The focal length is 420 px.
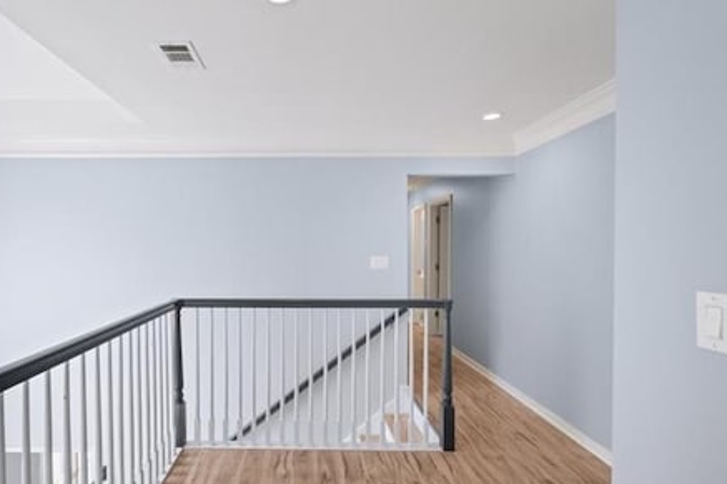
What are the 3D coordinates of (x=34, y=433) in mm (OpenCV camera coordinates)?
(-3252, 1887, 3623)

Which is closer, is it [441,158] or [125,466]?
[125,466]

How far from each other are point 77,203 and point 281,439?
2.98 metres

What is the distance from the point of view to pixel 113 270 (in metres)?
3.74

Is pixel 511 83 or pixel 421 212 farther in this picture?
pixel 421 212

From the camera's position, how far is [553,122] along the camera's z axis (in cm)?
352

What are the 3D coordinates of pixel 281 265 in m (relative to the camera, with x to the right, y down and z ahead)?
(-0.83, 0.23, 4.01)

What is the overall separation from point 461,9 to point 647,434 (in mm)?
1636

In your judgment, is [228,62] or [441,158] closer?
[228,62]

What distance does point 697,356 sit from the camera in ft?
3.27

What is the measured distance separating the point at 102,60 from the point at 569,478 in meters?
3.51

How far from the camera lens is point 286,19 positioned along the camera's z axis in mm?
1800

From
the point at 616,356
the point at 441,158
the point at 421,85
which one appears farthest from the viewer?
the point at 441,158

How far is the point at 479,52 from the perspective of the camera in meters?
2.28

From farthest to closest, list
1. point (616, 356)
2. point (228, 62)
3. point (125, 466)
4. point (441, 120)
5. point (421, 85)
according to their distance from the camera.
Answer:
point (441, 120), point (421, 85), point (228, 62), point (125, 466), point (616, 356)

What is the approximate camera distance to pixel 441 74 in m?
2.53

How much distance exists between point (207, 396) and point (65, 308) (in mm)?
1638

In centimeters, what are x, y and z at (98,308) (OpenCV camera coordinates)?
(-261, 65, 373)

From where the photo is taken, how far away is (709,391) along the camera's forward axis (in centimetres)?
97

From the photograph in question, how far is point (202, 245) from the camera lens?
12.7 ft

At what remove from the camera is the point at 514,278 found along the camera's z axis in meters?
4.19

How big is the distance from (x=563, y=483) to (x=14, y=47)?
15.2 ft

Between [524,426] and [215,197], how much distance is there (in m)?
3.26
